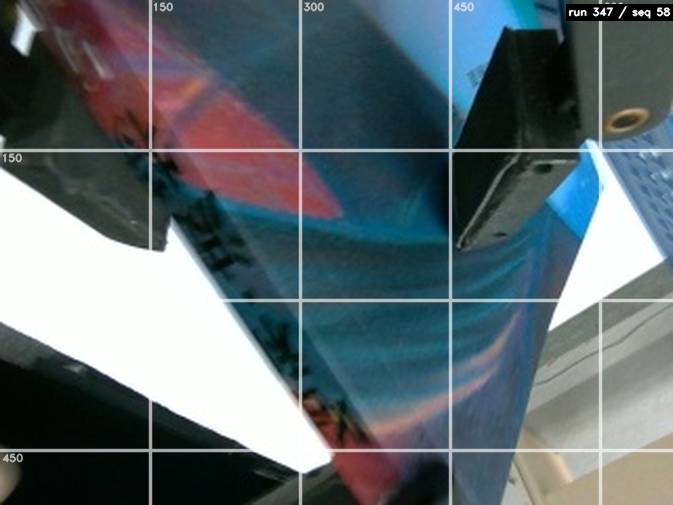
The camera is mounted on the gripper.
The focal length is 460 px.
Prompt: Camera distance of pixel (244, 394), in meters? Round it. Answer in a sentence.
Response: The estimated depth of pixel (244, 394) from the camera is 0.38 metres.

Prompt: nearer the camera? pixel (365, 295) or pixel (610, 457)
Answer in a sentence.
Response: Of pixel (365, 295) and pixel (610, 457), the one in front from the camera's view is pixel (365, 295).

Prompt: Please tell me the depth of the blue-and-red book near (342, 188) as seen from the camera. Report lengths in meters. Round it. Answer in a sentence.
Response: The camera sees the blue-and-red book near (342, 188) at a depth of 0.07 metres.

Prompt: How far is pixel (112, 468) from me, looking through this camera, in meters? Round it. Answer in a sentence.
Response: The depth of pixel (112, 468) is 0.89 metres.

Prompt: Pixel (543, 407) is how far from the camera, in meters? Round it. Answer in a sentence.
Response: From the viewpoint of this photo, pixel (543, 407) is 1.67 metres away.

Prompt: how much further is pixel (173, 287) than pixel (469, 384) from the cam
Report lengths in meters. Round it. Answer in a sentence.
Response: Pixel (173, 287) is more remote from the camera than pixel (469, 384) by 0.23 metres.

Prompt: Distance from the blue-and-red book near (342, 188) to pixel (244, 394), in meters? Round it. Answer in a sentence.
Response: Pixel (244, 394) and the blue-and-red book near (342, 188) are 0.35 metres apart.

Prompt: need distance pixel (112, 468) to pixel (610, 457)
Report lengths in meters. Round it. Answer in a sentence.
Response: Measured point to point, pixel (112, 468) and pixel (610, 457) are 2.05 metres apart.

